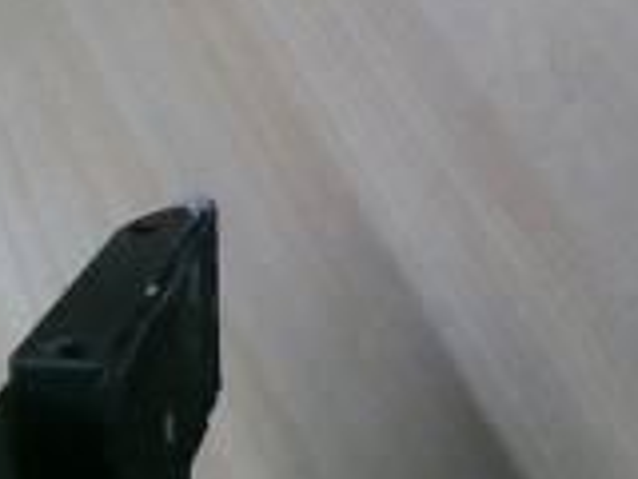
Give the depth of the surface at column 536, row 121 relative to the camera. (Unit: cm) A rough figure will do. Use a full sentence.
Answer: The camera's distance to the surface at column 536, row 121 comes out to 15 cm.
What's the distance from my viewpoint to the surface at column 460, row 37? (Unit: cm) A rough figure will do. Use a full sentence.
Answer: In camera coordinates, the surface at column 460, row 37 has a depth of 16 cm.
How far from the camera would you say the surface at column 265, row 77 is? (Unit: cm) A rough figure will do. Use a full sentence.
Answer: The depth at the surface at column 265, row 77 is 16 cm.
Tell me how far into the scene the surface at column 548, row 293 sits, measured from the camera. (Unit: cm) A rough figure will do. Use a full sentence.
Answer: Along the camera's viewing axis, the surface at column 548, row 293 is 14 cm out.
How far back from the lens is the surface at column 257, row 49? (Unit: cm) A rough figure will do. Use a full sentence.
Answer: Measured from the camera, the surface at column 257, row 49 is 16 cm away.
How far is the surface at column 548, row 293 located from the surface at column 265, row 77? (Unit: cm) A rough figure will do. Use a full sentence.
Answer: The actual distance between the surface at column 548, row 293 and the surface at column 265, row 77 is close to 6 cm.
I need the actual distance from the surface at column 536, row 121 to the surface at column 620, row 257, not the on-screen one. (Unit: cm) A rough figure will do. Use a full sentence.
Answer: distance from the surface at column 536, row 121 to the surface at column 620, row 257 is roughly 3 cm
